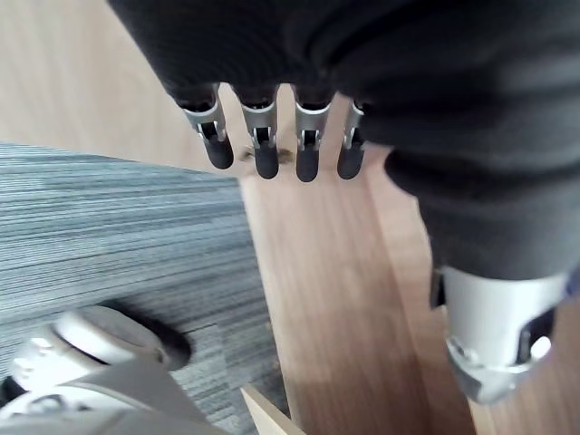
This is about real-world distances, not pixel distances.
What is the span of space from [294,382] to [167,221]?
0.44 m

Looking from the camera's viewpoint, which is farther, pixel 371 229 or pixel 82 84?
pixel 371 229

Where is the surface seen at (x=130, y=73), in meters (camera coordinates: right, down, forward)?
(-0.198, -0.179, 0.325)

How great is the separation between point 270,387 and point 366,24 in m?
0.70

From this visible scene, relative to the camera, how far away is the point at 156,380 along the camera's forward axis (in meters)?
0.26

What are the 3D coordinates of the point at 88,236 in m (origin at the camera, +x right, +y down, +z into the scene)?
(-0.393, 0.022, 0.515)

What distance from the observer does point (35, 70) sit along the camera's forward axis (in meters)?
0.30

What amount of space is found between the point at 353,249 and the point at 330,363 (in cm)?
27.8

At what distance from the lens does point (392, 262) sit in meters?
0.75

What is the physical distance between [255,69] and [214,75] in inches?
0.45

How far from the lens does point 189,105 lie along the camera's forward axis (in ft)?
0.35

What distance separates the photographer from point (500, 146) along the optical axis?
4.0 centimetres

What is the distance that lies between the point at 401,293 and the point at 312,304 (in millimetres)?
277

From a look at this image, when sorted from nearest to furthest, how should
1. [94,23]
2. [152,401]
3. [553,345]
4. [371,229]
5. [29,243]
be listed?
[152,401], [94,23], [553,345], [29,243], [371,229]

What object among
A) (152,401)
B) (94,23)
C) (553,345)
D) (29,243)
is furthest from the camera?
(29,243)

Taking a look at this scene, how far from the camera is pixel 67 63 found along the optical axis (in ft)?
0.99

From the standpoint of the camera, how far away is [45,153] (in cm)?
51.3

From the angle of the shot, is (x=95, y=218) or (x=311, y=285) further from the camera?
(x=311, y=285)

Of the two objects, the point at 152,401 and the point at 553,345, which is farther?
the point at 553,345

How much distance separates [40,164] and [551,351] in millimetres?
834

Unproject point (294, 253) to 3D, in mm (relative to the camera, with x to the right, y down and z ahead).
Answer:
(-9, 65, 634)

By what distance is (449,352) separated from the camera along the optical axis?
71mm

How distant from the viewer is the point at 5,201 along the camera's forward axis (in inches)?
18.49
